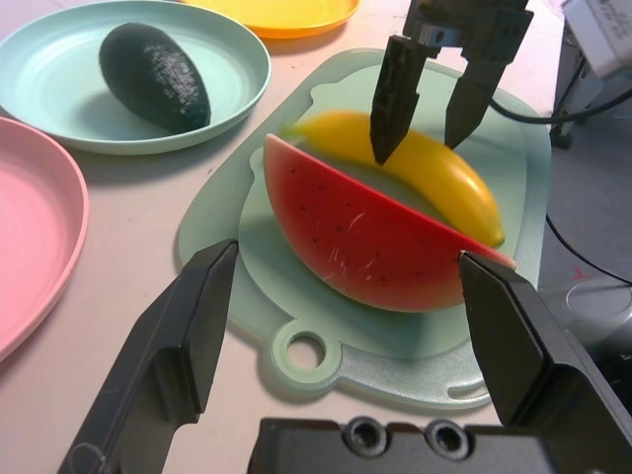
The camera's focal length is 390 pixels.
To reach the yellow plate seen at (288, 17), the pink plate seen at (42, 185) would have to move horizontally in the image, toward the right.
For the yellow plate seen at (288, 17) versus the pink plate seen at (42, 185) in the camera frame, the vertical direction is up.
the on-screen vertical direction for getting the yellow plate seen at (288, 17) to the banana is down
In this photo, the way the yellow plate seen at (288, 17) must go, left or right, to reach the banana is right.
